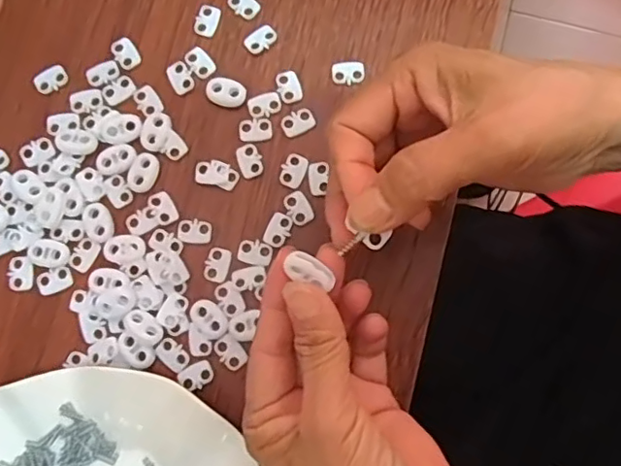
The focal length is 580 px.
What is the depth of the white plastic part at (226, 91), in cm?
33.3
